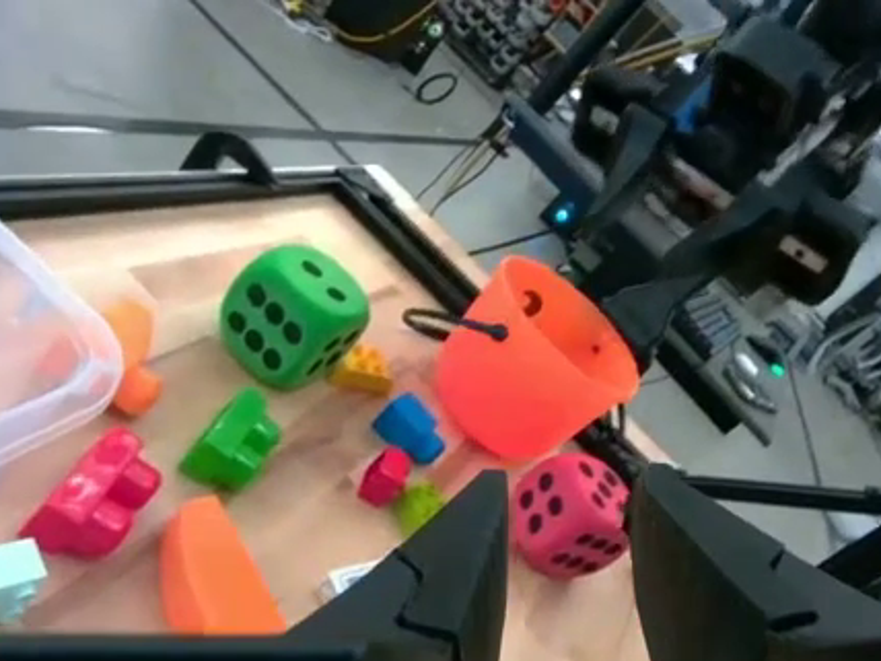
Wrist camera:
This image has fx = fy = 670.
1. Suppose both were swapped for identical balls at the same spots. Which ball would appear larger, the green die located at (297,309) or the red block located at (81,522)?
The red block
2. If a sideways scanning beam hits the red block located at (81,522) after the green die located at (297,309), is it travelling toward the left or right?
Left
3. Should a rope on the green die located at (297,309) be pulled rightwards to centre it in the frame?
Yes
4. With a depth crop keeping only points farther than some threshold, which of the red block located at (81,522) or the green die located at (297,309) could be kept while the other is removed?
The green die
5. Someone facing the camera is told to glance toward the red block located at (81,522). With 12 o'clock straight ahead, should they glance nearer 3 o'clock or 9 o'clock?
3 o'clock
